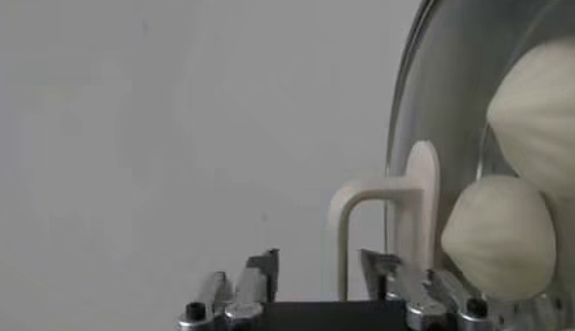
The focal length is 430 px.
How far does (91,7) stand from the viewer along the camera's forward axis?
0.50m

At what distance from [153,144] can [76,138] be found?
9.4 cm

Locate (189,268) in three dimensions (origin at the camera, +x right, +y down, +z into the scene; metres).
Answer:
(-0.123, 0.129, 0.537)

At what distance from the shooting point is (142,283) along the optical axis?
543 mm

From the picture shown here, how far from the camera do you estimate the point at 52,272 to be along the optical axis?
21.46 inches

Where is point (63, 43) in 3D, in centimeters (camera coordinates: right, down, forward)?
(-26.3, -14.4, 50.5)

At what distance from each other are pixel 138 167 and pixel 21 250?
18.8 centimetres

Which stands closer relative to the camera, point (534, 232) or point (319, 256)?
point (534, 232)

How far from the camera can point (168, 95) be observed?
1.664 ft

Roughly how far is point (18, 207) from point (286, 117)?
0.35 meters

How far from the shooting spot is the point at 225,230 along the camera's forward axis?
52.9 cm

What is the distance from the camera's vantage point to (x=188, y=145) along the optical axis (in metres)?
0.51

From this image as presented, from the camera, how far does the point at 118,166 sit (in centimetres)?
52.3

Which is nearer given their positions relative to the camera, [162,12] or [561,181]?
[561,181]

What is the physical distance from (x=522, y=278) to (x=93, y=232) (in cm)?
48.1

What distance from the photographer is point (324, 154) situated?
51.3 centimetres

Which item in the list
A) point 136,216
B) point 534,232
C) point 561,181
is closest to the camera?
point 561,181
